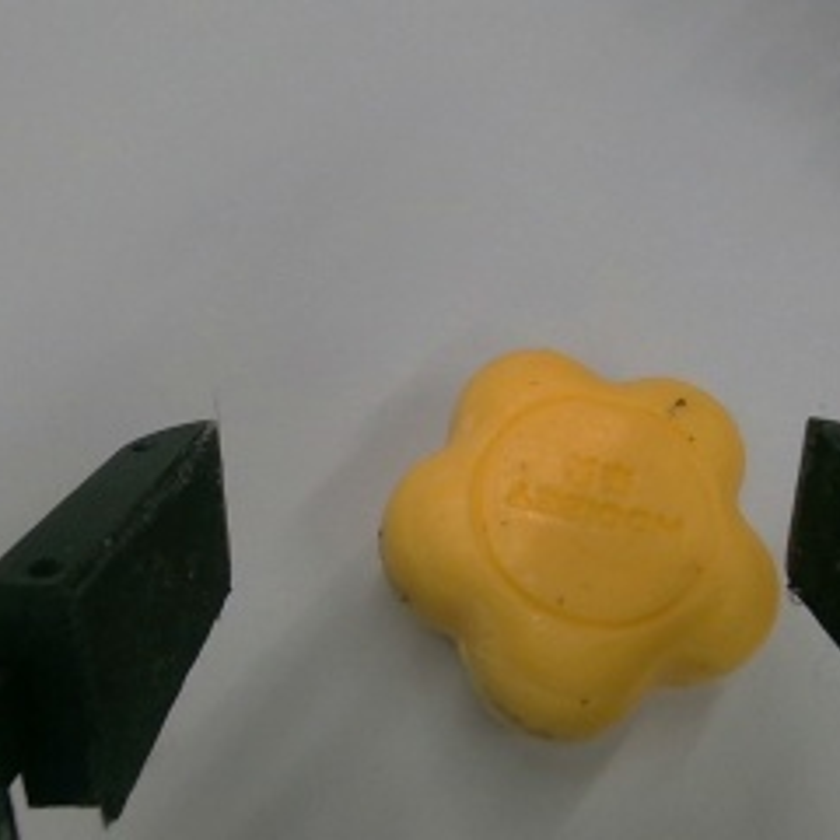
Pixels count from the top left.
Query: The yellow flower-shaped soap bar width?
Result: 6.0 centimeters
Query: Tell me the distance from the camera to the yellow flower-shaped soap bar.
Result: 11.5 centimeters
